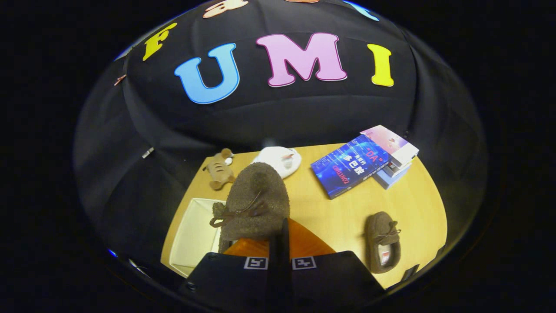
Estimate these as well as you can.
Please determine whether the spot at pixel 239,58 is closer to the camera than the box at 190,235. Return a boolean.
false
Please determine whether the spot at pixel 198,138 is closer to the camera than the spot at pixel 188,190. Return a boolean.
false
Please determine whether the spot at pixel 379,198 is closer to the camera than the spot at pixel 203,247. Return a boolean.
false
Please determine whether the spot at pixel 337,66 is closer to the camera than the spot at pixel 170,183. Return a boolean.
true
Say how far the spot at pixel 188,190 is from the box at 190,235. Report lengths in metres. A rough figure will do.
0.40 metres
